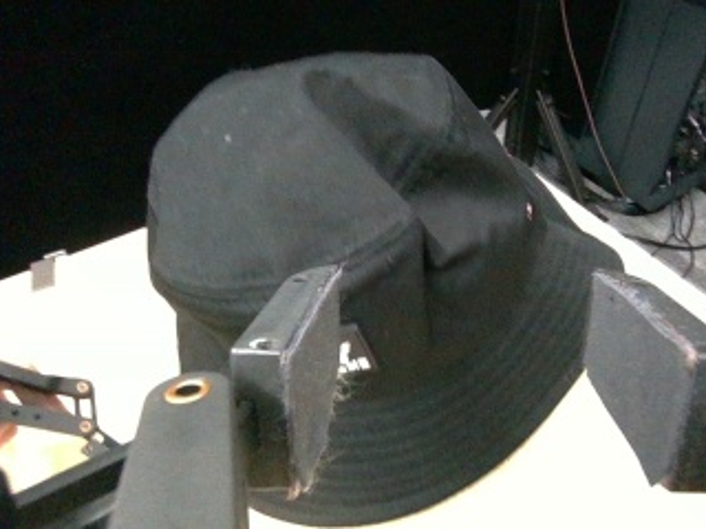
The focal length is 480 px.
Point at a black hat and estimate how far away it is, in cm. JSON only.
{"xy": [329, 162], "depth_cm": 18.6}
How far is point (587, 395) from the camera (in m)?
0.366
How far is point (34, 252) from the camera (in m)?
1.060
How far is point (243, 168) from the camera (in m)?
0.188
